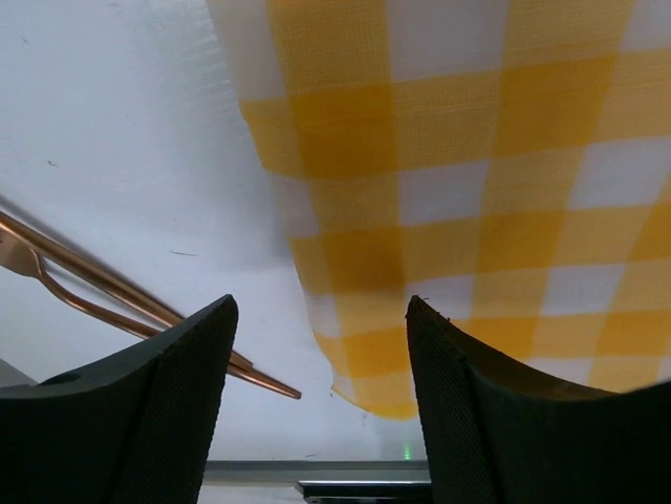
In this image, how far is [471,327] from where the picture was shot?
0.169 metres

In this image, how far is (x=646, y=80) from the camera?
3.93 inches

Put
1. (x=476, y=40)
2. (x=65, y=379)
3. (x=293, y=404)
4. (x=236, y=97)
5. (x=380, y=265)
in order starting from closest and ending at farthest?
(x=65, y=379), (x=476, y=40), (x=236, y=97), (x=380, y=265), (x=293, y=404)

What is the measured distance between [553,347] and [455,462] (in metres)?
0.107

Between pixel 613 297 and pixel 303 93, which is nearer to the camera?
pixel 303 93

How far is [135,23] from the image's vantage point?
109 millimetres

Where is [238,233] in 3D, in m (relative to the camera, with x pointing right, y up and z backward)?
(-0.038, 0.009, -0.162)

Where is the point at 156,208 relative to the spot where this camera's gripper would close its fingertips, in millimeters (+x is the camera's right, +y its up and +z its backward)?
(-62, 35, -7)

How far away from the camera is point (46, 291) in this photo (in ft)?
0.667

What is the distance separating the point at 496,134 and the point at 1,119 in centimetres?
15.7

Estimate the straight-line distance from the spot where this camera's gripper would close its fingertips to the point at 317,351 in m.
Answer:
0.078

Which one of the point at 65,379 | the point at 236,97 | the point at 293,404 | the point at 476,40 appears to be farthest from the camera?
the point at 293,404

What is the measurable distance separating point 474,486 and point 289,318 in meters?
0.132

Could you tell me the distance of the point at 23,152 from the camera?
0.471ft

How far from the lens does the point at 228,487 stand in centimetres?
39.7

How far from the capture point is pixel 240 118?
0.414 feet

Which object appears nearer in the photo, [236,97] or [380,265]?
[236,97]

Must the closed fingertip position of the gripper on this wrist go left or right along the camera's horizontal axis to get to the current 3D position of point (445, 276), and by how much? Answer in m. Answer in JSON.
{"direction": "right", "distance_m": 0.047}

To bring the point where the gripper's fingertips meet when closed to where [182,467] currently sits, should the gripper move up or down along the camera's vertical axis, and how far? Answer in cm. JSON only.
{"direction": "down", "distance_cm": 3.5}

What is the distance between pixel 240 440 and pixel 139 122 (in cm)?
27.4

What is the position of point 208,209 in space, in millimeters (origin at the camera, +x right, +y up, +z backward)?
(-48, 17, -155)

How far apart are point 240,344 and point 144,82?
142mm

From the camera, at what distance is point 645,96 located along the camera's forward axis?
10.2 cm

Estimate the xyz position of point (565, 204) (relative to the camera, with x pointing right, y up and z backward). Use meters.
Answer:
(0.072, 0.016, -0.127)

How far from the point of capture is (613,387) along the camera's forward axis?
18.8 cm

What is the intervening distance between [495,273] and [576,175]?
43 mm

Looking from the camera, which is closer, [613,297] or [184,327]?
[184,327]
